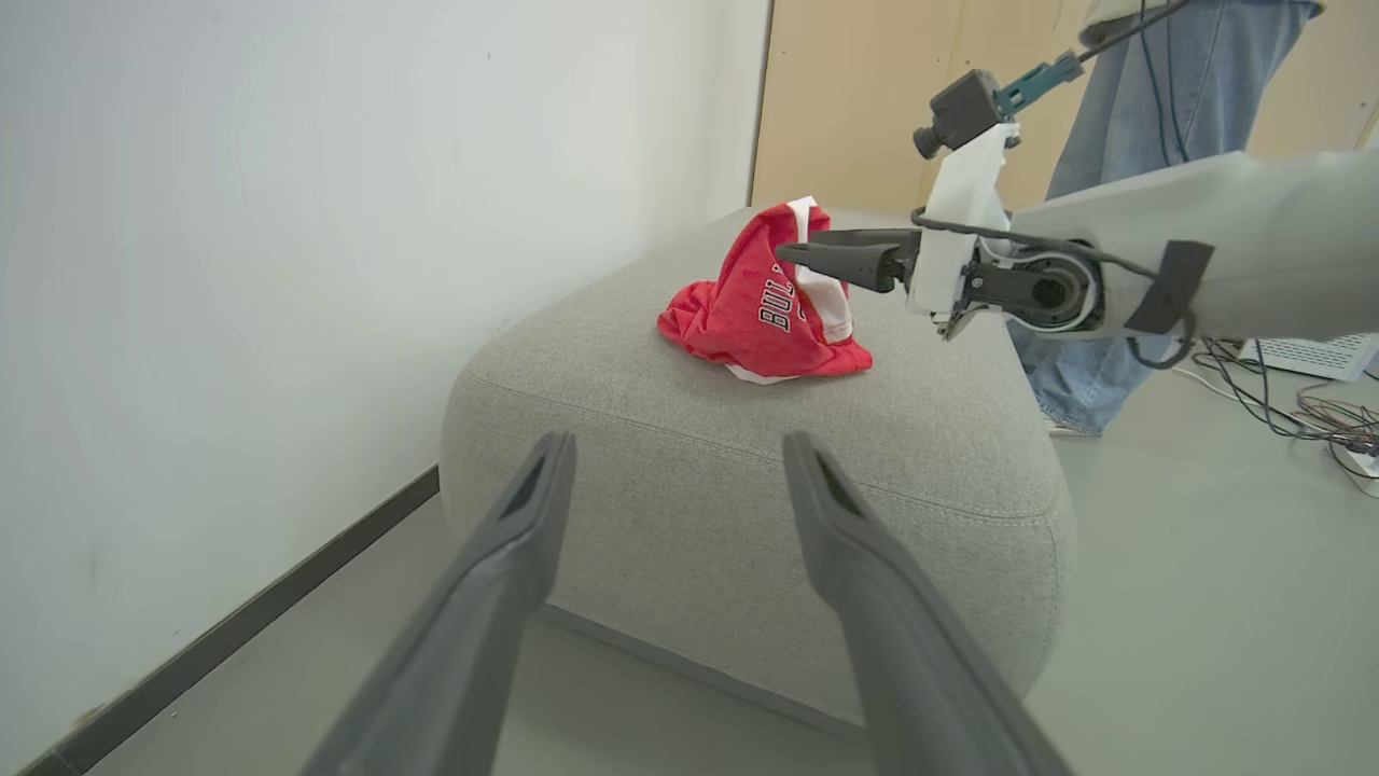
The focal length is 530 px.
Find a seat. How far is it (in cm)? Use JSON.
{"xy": [755, 462], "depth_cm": 39.4}
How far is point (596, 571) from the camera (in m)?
0.47
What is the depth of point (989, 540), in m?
0.35
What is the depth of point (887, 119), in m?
1.69
